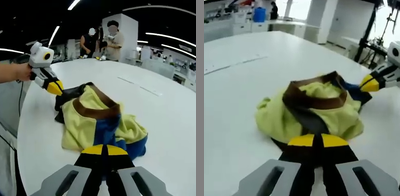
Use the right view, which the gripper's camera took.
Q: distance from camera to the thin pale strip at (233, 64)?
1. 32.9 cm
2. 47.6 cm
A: 1.
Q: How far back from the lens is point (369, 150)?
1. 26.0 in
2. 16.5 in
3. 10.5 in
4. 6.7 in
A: 4.
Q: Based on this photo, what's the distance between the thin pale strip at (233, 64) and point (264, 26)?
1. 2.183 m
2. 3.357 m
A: 1.
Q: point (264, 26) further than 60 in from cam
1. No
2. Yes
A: 2.
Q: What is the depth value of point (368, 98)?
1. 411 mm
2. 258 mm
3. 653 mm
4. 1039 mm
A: 2.
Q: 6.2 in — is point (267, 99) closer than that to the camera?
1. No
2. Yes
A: 1.
